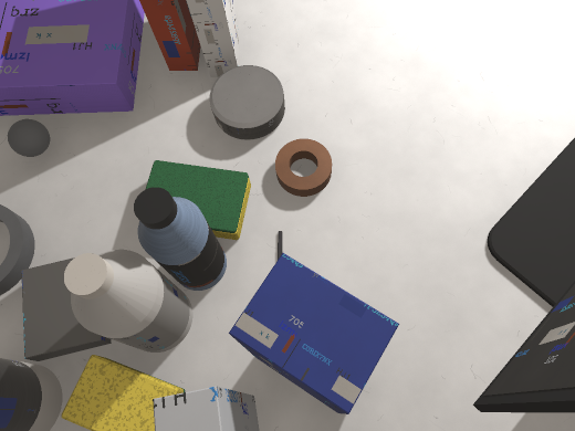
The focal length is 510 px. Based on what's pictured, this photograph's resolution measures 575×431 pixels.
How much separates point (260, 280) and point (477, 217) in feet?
0.799

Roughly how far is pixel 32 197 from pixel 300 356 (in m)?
0.401

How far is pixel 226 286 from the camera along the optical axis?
1.752 ft

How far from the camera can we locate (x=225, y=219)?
529mm

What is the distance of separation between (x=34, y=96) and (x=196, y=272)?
0.300 metres

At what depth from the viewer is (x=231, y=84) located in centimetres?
58.3

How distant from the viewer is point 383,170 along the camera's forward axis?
22.53 inches

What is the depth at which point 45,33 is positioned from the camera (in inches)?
23.40

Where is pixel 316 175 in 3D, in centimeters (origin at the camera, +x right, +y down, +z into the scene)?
(3.2, -4.4, 55.4)

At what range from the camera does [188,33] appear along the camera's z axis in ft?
1.925

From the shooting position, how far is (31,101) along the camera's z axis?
0.595 m

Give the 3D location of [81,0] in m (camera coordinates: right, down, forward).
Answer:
(-0.246, -0.256, 0.610)

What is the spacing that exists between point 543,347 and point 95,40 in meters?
0.549

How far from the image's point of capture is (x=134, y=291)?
1.279ft

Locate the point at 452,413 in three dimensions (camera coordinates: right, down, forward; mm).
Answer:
(156, 187, 478)

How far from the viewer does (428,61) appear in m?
0.622

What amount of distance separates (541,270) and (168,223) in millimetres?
373
